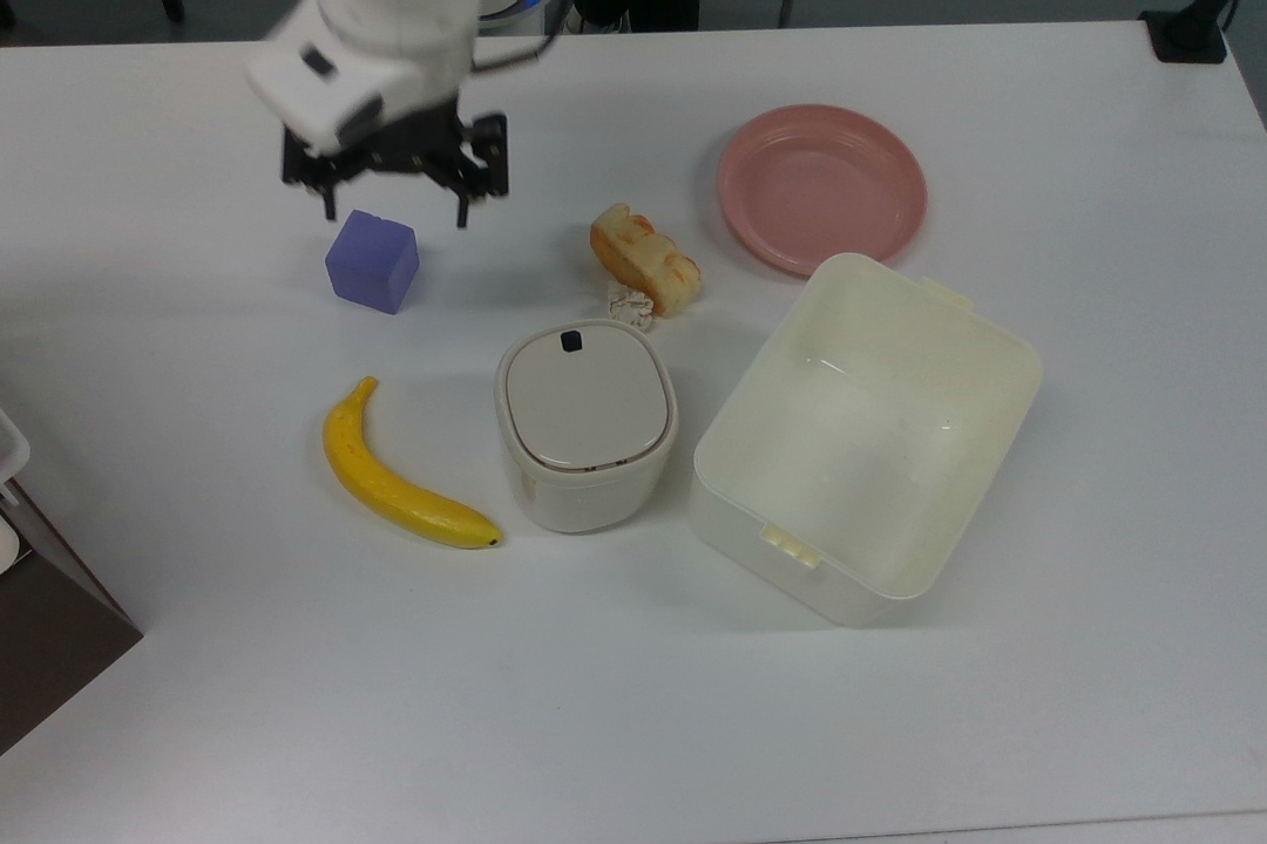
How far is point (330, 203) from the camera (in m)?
0.73
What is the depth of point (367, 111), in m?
0.57
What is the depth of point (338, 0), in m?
0.53
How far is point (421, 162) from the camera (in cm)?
67.3
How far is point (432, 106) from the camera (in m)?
0.61
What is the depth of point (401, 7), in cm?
52.5
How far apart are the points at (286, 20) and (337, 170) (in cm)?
13.7
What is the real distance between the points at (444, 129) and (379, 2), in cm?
12.1
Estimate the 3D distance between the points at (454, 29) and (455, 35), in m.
0.005
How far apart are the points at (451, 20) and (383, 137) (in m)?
0.10
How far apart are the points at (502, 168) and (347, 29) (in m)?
0.17
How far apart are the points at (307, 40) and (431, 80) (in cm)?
6.8
